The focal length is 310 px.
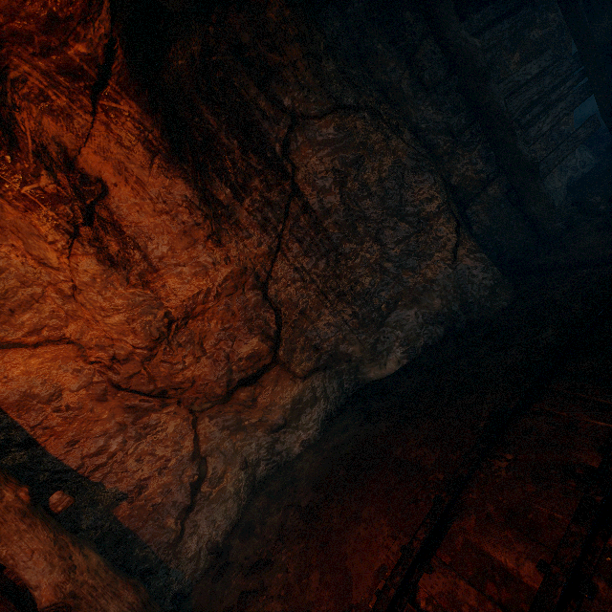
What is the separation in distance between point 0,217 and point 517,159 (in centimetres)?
576

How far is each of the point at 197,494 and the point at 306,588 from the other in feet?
5.09

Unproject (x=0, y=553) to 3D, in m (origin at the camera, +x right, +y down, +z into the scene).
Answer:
(-2.11, 1.71, 2.12)

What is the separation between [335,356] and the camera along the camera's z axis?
4289 millimetres

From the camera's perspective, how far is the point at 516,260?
4785mm

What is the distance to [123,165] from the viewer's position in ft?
9.18

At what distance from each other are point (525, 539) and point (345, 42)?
5587mm

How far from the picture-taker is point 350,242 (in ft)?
13.3

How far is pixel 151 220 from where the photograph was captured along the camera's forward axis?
299cm

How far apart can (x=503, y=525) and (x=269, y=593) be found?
2.07 m

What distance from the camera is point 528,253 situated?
4672 mm

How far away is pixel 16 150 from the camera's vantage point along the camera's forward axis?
2254 mm

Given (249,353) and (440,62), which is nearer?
(249,353)

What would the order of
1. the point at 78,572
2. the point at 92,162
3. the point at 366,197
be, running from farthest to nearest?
the point at 366,197
the point at 92,162
the point at 78,572

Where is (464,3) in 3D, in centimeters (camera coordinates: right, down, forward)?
(218, -416, 421)

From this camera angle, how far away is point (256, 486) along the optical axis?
388 centimetres

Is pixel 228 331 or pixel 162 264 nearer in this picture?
pixel 162 264

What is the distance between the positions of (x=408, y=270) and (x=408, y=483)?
261 cm

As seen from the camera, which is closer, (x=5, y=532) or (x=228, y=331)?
(x=5, y=532)

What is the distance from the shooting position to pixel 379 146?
159 inches

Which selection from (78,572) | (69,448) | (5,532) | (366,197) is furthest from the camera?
(366,197)

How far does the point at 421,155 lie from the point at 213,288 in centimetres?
335

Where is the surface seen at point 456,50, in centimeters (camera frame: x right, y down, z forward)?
(192, -326, 389)
